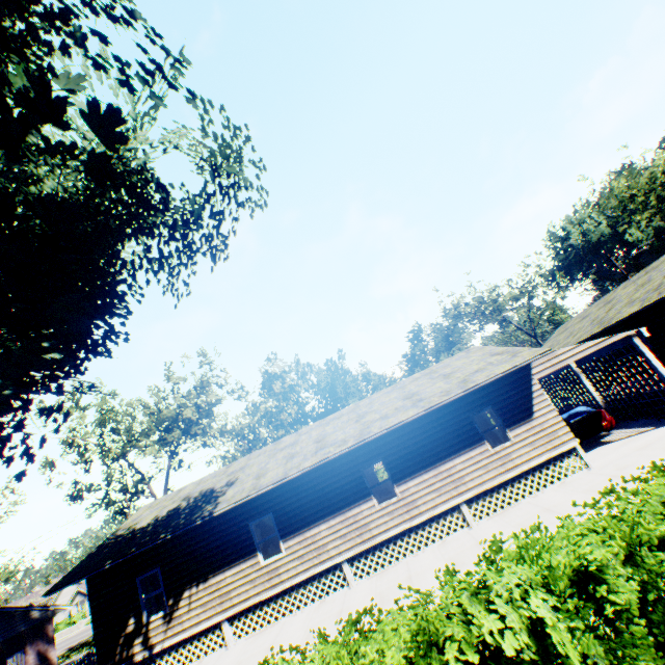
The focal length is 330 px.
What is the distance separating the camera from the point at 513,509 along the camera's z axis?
40.3 ft

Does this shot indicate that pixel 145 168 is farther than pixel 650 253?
No

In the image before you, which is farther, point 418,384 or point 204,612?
point 418,384

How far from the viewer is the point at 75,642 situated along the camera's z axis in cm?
3400

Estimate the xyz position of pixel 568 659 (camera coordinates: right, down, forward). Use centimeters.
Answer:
(224, 310, 316)

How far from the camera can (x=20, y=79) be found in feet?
21.3

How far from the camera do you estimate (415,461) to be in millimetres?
13414

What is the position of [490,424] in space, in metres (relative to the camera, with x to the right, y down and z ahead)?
(9.95, 5.77, 20.88)

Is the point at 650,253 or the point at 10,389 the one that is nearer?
the point at 10,389

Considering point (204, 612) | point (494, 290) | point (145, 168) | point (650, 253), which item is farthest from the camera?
point (650, 253)

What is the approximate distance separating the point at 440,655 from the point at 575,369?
1951 cm

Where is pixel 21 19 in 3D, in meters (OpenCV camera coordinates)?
(-3.80, -3.83, 4.06)

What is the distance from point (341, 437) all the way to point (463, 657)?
444 inches

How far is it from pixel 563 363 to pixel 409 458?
24.8ft

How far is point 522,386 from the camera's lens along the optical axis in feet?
45.3

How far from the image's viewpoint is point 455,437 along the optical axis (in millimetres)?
13492

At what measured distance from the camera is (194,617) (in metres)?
12.7

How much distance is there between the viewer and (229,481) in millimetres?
15750

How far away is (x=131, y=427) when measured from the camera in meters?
27.0

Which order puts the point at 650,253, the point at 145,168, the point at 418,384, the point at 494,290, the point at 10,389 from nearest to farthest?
the point at 10,389
the point at 145,168
the point at 418,384
the point at 494,290
the point at 650,253

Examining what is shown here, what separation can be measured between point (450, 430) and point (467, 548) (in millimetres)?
4092

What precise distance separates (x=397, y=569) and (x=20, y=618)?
25.5 metres

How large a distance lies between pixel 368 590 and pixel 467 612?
31.6 feet
